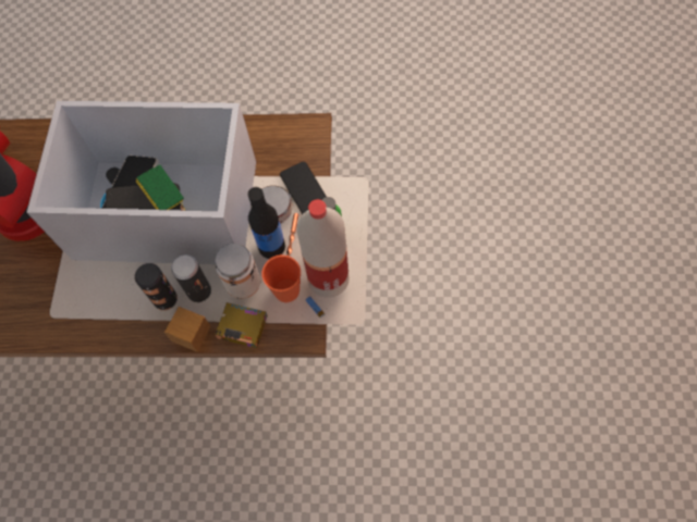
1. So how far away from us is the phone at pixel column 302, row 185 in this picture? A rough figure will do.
About 5 feet.
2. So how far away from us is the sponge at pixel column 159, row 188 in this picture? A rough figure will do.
About 5 feet.
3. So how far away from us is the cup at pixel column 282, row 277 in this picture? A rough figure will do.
About 5 feet.
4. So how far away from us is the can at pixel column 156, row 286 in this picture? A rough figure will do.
About 5 feet.
